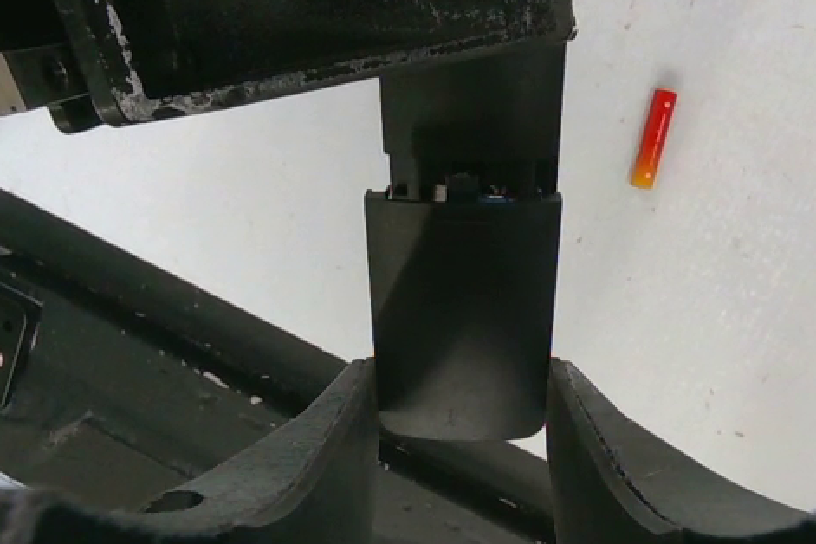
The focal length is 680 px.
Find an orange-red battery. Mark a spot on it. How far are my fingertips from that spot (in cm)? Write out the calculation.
Where the fingertips would meet: at (464, 377), depth ≈ 14.9 cm
Orange-red battery: at (654, 137), depth ≈ 29.8 cm
Ahead = object depth − fingertip depth = 29.8 − 14.9 = 14.9 cm
Right of the fingertips ≈ 8.2 cm
Down from the fingertips ≈ -8.9 cm
Distance = √(ahead² + right² + down²) = √(14.9² + 8.2² + (-8.9)²) = 19.2 cm
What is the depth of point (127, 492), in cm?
38.2
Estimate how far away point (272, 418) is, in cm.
36.2
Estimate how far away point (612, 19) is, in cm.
29.9
